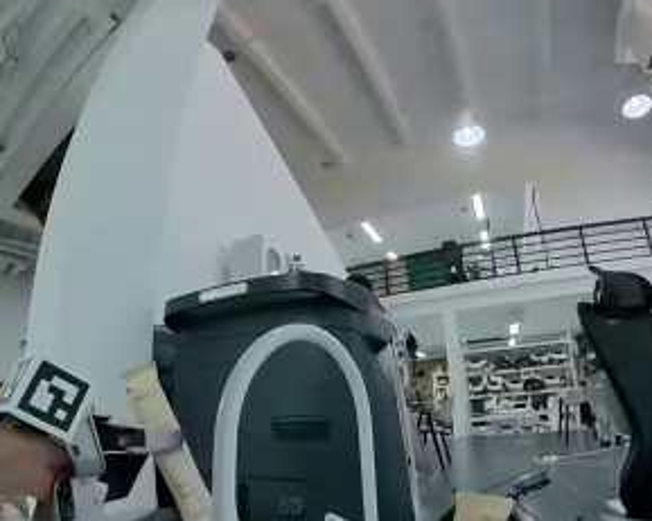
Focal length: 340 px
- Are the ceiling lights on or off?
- The ceiling lights are on.
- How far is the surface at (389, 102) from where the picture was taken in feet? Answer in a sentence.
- I'd say 18.5 feet.
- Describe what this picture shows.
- A low, tilted view of a large indoor workspace shows a big dark bin in front of a white wall or column, a gripper with a black-and-white square marker at the left, a black chair at the right, and shelves and a railed upper level in the background.
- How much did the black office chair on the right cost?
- I can't tell the chair's price from the photo.
